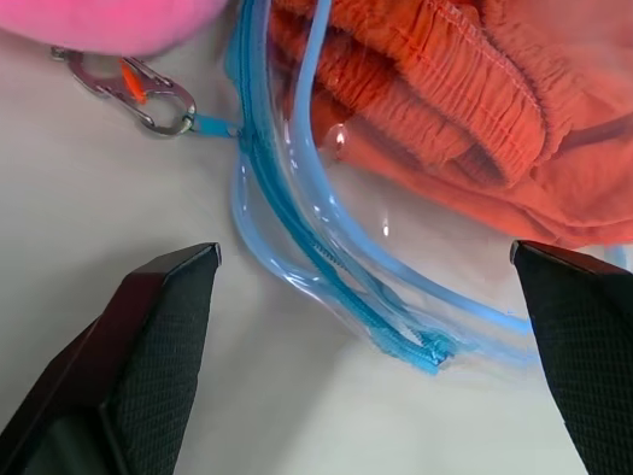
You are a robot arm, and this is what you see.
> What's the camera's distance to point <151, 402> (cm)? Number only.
7
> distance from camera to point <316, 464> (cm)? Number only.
13
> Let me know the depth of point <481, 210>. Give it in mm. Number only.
145
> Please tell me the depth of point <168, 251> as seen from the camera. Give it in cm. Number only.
11
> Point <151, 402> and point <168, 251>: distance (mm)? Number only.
53
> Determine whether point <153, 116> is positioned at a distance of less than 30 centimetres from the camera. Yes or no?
yes
